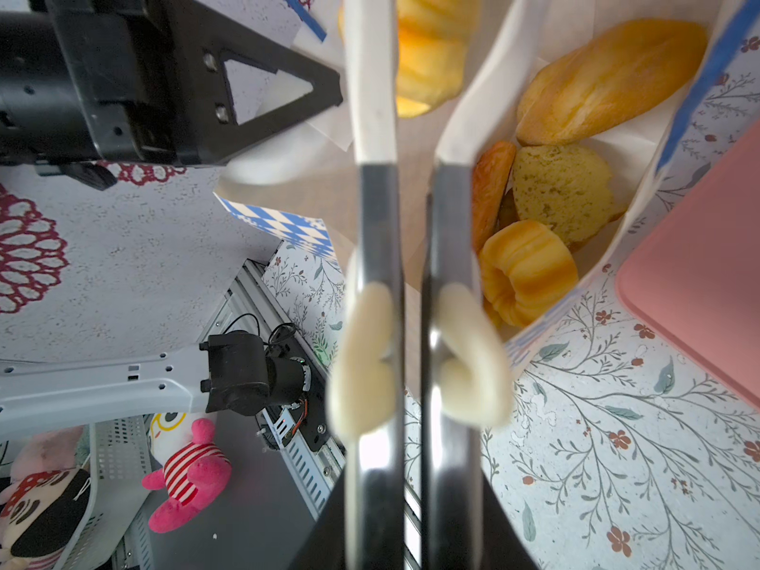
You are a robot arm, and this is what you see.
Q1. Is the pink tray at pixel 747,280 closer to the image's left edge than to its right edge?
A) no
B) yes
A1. A)

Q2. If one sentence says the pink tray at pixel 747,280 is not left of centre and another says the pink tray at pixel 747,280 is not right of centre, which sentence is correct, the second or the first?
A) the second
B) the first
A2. B)

